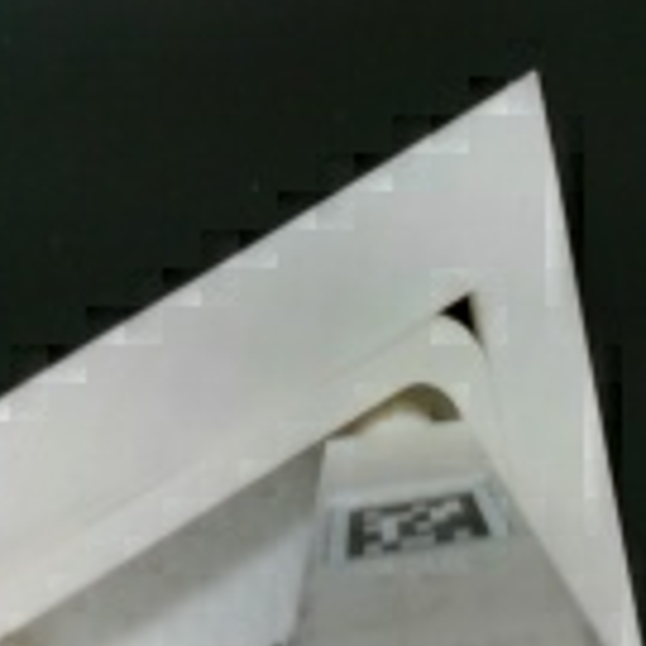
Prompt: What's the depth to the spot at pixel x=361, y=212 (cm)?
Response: 15.5 centimeters

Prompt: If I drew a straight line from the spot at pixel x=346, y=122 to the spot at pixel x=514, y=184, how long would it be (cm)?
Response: 4.5 centimeters

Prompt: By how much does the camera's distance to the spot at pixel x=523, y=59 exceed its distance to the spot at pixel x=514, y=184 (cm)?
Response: 2.5 centimeters

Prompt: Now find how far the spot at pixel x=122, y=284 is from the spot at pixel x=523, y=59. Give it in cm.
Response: 10.1 centimeters

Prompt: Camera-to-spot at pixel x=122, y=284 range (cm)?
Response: 18.7 centimeters

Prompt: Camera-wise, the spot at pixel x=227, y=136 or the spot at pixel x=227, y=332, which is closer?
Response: The spot at pixel x=227, y=332

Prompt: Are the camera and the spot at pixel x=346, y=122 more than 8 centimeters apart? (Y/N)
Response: Y

